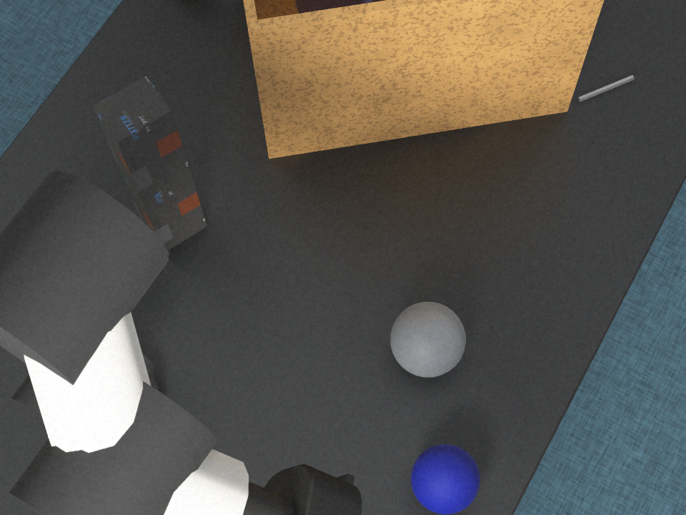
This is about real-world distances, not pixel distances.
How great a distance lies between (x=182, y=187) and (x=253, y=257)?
0.114 meters

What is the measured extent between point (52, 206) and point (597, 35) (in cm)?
73.9

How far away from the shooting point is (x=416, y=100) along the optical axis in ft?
3.467

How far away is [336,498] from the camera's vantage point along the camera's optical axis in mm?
691

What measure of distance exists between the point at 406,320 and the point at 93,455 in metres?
0.430

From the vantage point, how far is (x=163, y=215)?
1.014 m

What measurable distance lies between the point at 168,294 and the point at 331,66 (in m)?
0.263

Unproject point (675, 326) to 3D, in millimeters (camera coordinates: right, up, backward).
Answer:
(505, -105, -1723)

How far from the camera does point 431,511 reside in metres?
0.951

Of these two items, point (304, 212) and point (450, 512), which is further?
point (304, 212)

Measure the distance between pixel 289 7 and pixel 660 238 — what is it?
33.49 inches

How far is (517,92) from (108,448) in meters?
0.613

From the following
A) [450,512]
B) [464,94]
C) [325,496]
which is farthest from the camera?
[464,94]

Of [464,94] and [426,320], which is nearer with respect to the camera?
[426,320]

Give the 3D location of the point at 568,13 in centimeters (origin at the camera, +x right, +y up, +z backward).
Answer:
(19.2, 20.7, -96.6)

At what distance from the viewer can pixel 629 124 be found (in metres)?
1.121

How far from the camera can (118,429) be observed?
0.601 metres

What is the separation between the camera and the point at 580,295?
3.450ft

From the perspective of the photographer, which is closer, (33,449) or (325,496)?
(325,496)

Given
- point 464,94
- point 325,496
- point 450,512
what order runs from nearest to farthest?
point 325,496 < point 450,512 < point 464,94

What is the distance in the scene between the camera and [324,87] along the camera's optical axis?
3.309 ft

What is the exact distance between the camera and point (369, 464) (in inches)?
39.12

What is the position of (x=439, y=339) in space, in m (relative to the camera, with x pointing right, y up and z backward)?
(0.083, -0.070, -0.970)
